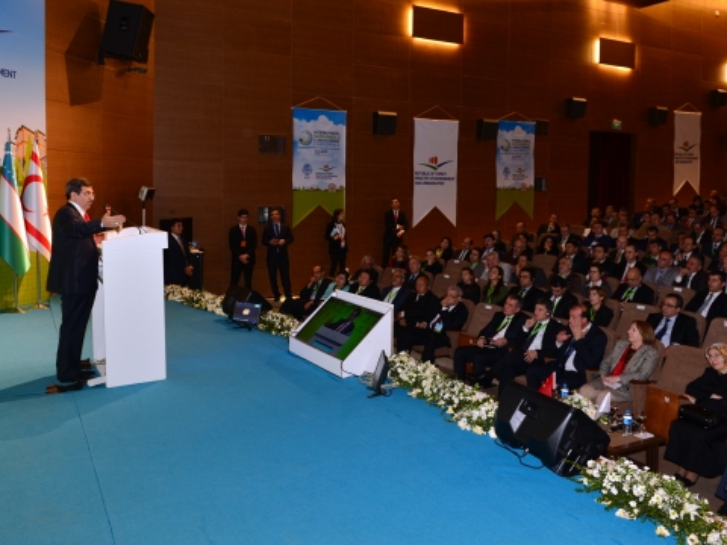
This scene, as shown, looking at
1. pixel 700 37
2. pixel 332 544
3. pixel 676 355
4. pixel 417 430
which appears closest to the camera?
pixel 332 544

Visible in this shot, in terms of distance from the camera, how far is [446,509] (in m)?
3.60

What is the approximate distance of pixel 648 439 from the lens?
476 centimetres

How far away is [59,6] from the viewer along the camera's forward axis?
9.32 metres

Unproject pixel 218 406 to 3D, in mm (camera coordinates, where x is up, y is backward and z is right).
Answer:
(-931, -5131, -1004)

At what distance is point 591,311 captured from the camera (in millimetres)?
7973

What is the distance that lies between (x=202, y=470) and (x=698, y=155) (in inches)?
698

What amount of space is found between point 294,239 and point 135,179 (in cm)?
333

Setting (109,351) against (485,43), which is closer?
(109,351)

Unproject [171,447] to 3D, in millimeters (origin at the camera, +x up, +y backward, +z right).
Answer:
(-1032, -4358, -1129)

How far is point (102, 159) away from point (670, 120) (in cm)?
1374

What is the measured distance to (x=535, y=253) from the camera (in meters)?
12.8

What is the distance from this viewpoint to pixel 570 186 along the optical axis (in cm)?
1686

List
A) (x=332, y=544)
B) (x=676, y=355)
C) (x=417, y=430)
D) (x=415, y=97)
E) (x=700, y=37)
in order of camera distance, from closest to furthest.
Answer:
(x=332, y=544) → (x=417, y=430) → (x=676, y=355) → (x=415, y=97) → (x=700, y=37)

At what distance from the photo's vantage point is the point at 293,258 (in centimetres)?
1397

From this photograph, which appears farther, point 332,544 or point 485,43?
point 485,43

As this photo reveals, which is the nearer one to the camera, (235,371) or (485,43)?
(235,371)

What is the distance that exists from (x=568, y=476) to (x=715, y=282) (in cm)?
491

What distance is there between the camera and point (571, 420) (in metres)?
3.93

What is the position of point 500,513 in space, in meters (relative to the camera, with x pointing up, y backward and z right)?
(-1.17, -3.57, 0.66)

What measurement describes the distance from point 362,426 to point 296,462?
0.75m

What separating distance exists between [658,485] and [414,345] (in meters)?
4.83

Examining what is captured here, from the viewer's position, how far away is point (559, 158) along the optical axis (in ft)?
54.6
